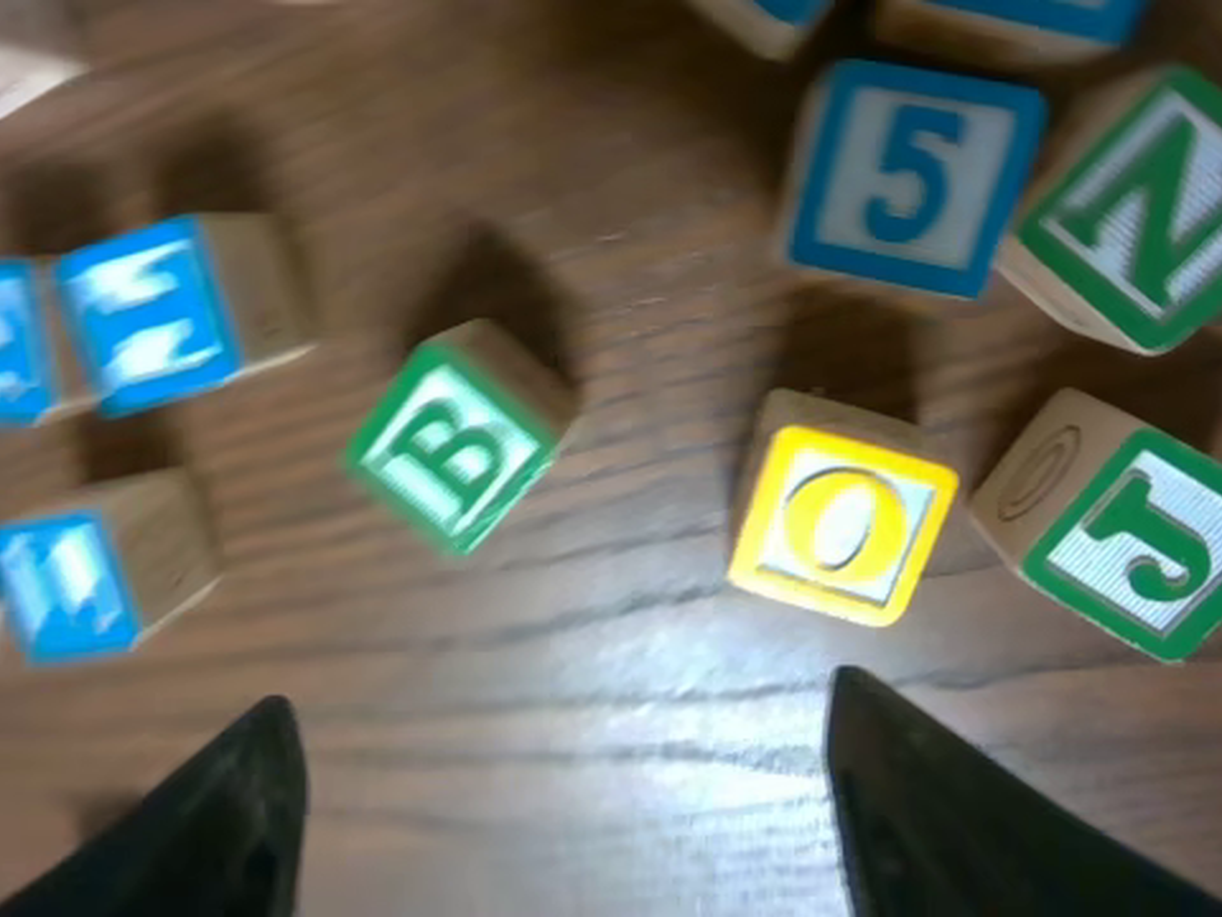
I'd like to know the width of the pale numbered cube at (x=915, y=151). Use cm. 3.2 centimetres.
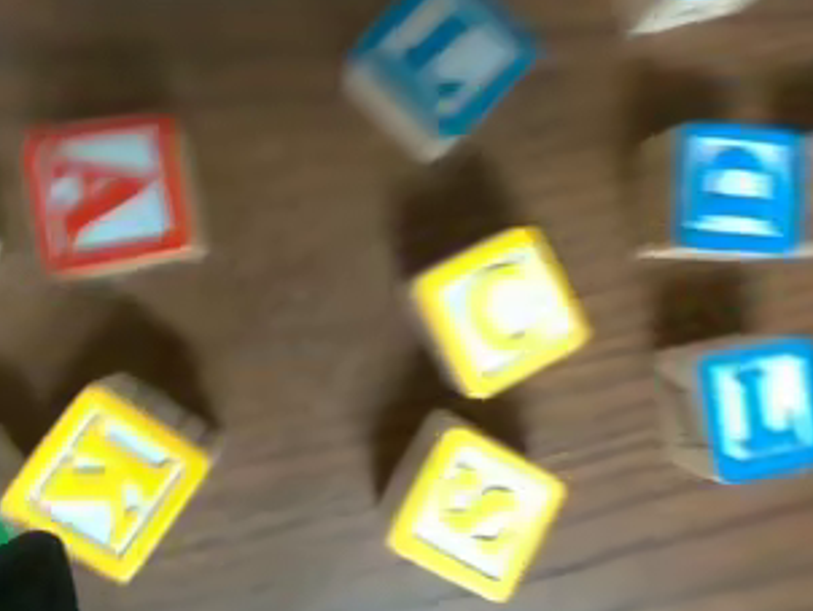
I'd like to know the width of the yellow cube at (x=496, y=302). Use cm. 3.2 centimetres.
